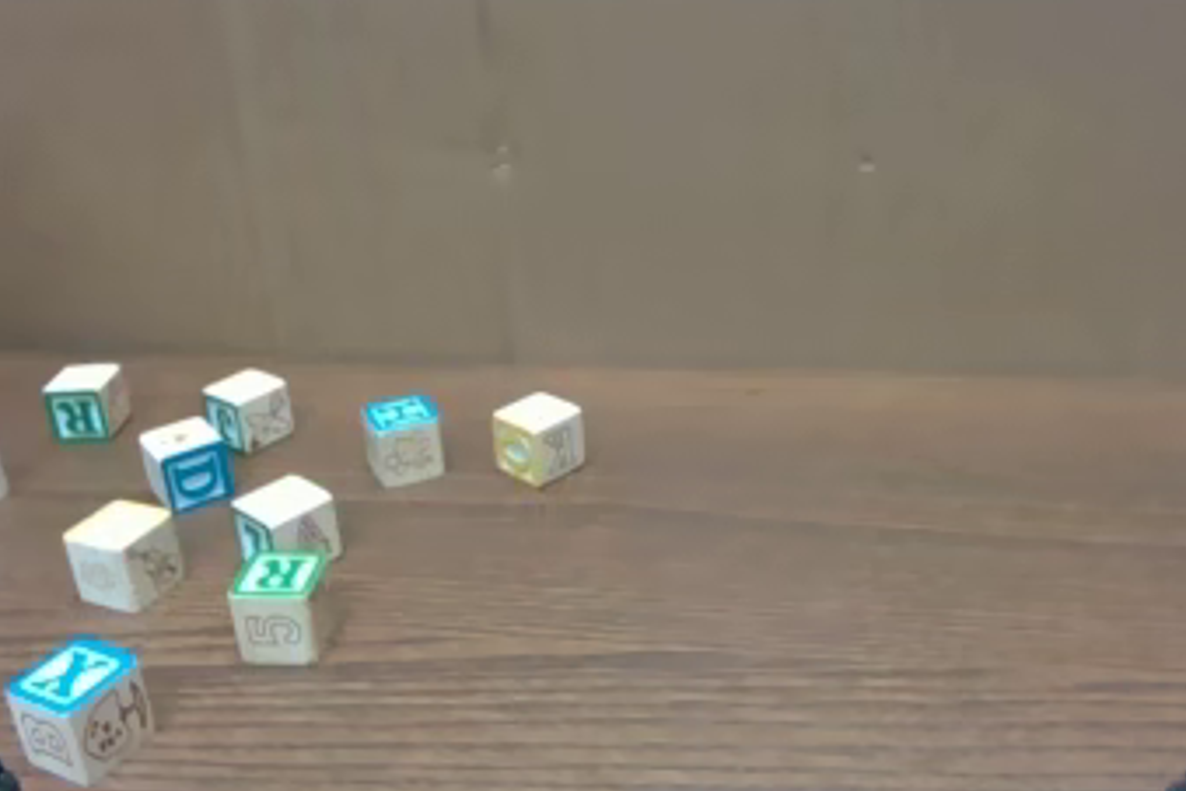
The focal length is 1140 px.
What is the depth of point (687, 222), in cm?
60.5
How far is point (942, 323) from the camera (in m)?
0.607
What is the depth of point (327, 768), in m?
0.364
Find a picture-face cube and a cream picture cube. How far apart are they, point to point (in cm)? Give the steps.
Picture-face cube: pixel (281, 621), depth ≈ 40.4 cm
Cream picture cube: pixel (124, 551), depth ≈ 43.3 cm
Offset in the image plane ≈ 7.2 cm
Depth offset = 43.3 - 40.4 = 2.9 cm
Total distance = √(offset in the image plane² + depth offset²) = √(7.2² + 2.9²) = 7.8 cm
